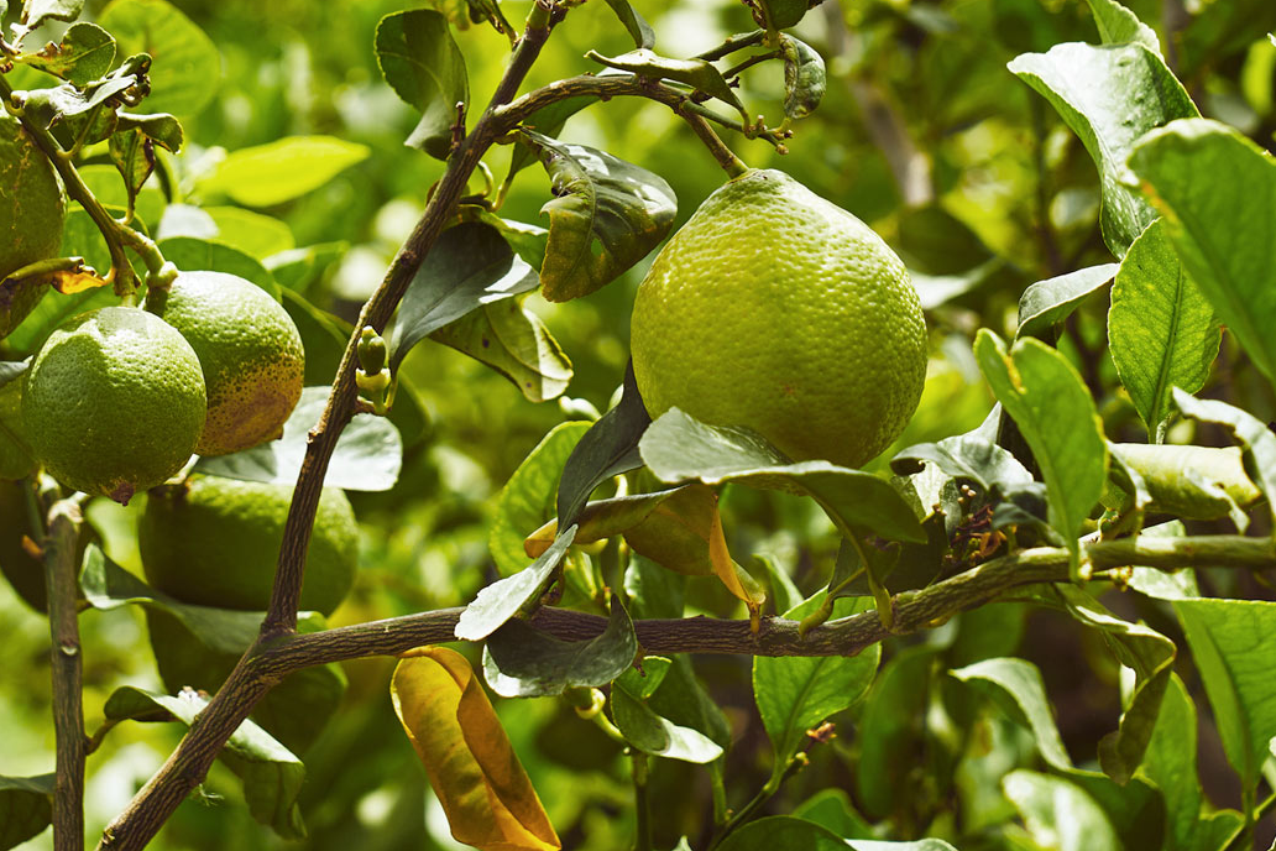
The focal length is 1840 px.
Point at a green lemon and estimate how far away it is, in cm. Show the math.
Position in the image: (780, 324)
Edge pixels: (660, 249), (916, 406)
Size in pixels = sqrt((916 - 660)**2 + (406 - 249)**2) = 300 px
Real size ~ 6.9 cm
Distance = focal length * real size / size in pixels = 1840 * 6.9 / 300 = 42.3 cm
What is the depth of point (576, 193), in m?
0.432
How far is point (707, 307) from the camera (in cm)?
42.1
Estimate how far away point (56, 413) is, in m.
0.412
